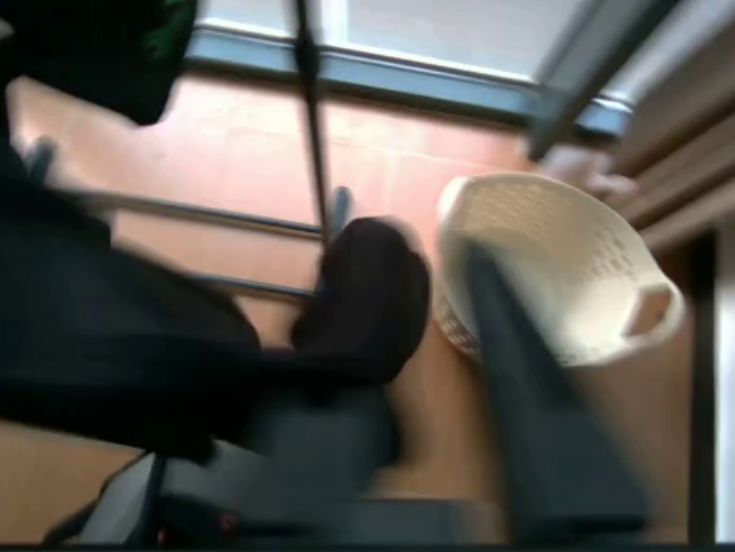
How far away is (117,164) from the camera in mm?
1333

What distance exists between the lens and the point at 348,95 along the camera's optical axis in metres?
1.412

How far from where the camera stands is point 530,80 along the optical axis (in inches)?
55.49

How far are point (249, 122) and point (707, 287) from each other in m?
1.277

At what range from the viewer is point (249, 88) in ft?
4.585

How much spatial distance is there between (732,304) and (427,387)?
2.481ft

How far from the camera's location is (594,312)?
106.1 cm

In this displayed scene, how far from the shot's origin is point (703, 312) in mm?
1273

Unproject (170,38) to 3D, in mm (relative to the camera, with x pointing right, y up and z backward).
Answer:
(-247, 299, -643)

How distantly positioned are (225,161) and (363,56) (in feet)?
1.565

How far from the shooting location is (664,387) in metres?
1.249

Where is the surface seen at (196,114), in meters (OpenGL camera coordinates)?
(-0.453, 0.432, -1.371)

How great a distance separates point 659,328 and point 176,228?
1112mm

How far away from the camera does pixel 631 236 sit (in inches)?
39.28

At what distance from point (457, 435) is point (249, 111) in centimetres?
99.7

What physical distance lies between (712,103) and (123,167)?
1355 millimetres

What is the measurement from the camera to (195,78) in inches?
54.62

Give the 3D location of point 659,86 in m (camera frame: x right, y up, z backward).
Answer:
(0.670, 0.433, -1.135)
